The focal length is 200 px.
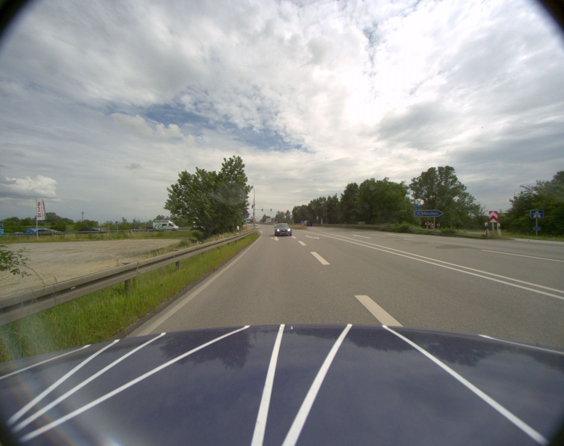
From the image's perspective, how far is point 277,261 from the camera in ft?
28.0

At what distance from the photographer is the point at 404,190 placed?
2746 centimetres

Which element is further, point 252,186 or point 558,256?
point 252,186

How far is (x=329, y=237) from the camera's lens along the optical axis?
63.6 feet

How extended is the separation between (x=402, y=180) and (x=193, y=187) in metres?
28.8

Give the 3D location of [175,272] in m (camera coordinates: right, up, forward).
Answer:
(-3.33, -1.54, 6.16)

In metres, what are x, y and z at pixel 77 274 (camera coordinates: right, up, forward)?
(-13.55, -3.40, 13.17)

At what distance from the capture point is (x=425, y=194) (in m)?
56.0

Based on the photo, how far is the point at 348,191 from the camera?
144 ft

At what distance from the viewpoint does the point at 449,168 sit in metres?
52.9

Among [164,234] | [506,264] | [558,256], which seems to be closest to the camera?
[506,264]

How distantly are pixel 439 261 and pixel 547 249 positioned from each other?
6.78 metres

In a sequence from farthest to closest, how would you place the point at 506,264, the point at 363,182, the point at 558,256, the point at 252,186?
the point at 363,182 > the point at 252,186 > the point at 558,256 > the point at 506,264

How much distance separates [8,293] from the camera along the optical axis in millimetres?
2004

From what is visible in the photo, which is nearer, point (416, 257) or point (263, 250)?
point (416, 257)

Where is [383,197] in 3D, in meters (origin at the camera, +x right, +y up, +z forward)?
(14.62, 3.69, 28.57)

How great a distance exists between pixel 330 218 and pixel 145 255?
49.9 meters

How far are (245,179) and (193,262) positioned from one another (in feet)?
52.4

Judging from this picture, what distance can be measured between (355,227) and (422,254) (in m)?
27.9

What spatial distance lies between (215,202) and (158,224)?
31071 millimetres

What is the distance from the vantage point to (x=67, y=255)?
64.0 feet

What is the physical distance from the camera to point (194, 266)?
704 cm

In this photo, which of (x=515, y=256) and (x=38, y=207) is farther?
(x=38, y=207)
